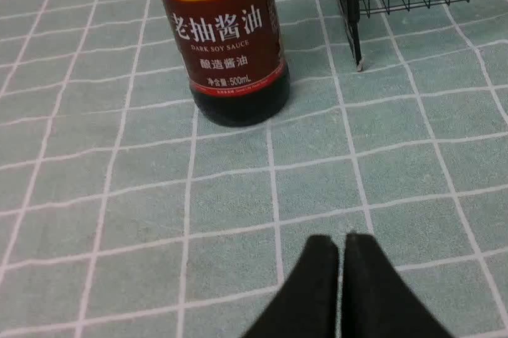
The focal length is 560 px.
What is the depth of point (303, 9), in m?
0.444
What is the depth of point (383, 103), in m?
0.352
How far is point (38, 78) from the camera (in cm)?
40.3
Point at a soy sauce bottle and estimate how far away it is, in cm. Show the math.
Pixel: (219, 28)
Edges: (168, 19), (274, 0)
Apparent size = sqrt((274 - 168)^2 + (19 - 0)^2) = 108 px
Real size ≈ 5.7 cm
Depth = focal length * real size / apparent size = 560 * 5.7 / 108 = 29.6 cm
